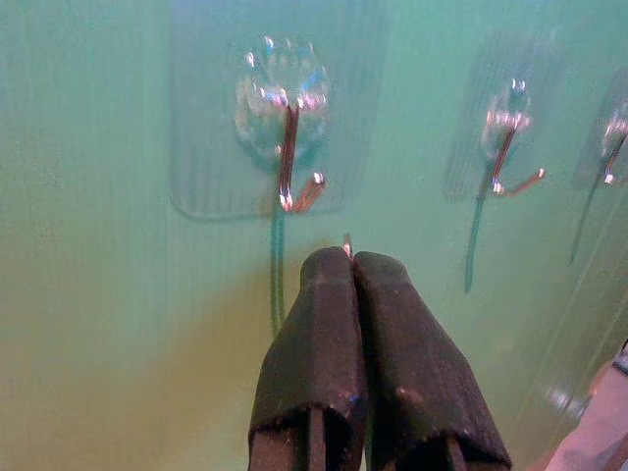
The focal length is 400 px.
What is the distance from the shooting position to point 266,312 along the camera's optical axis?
11.6 cm

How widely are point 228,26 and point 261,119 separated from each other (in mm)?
20

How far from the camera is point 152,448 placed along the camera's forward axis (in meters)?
0.116

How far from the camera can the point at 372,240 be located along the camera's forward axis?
129 mm

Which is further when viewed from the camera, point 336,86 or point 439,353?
point 336,86

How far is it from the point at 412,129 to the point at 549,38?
0.064 meters

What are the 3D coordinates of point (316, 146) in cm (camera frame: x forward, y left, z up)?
(10.2, 0.0, 2.3)

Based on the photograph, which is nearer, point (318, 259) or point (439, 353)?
point (439, 353)

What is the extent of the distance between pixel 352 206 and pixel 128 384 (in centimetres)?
7.8

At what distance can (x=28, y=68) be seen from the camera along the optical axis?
2.54 inches

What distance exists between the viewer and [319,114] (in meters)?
0.098

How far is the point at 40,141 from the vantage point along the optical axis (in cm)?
7.0

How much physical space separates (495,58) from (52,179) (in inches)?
4.96

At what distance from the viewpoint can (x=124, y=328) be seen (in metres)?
0.096

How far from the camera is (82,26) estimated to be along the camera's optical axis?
6.6 cm

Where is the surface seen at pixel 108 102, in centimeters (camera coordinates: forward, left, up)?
(7.3, 3.9, 2.5)

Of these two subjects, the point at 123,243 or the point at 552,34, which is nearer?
the point at 123,243
